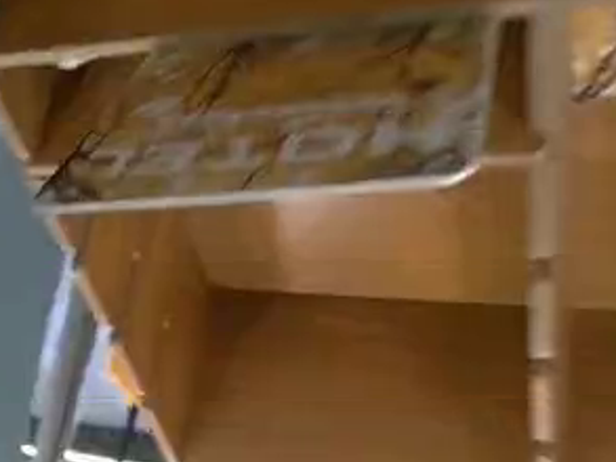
The distance between the camera and point (358, 309) comes out to 10 inches.
The distance between the camera and point (112, 240) comes out to 8 inches.
The distance between the camera and point (175, 345) comes out to 10 inches.
The distance between the camera and point (253, 280) comes out to 10 inches.
The distance between the camera and point (560, 78) comes out to 5 inches.
